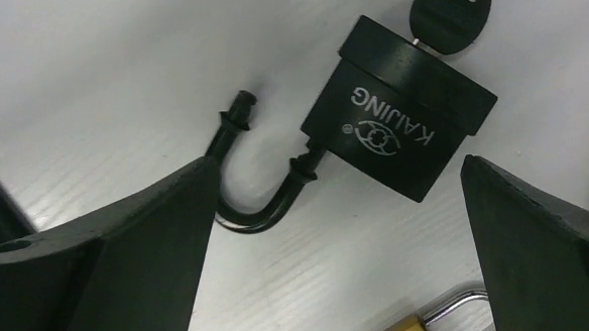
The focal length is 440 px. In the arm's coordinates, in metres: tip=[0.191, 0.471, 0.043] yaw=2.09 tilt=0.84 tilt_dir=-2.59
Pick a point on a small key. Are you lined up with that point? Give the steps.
Small key: at (449, 13)
Spot straight below the gripper: (340, 161)
Error right in the image ≈ 0.038 m
Error up in the image ≈ 0.052 m
Image right, in the arm's axes = (cos(yaw), sin(yaw)) = (cos(2.09), sin(2.09)) = (-0.496, 0.868)
Image up, in the arm's axes = (-sin(yaw), cos(yaw)) = (-0.868, -0.496)
Move = error right · image right + error up · image up = 0.038 · (-0.496, 0.868) + 0.052 · (-0.868, -0.496) = (-0.064, 0.007) m
New position = tip + move = (0.191, 0.471) + (-0.064, 0.007) = (0.127, 0.478) m
Length of the move = √((-0.064)² + 0.007²) = 0.064 m
Lined up (within 0.02 m)? 0.064 ≥ 0.02, so no
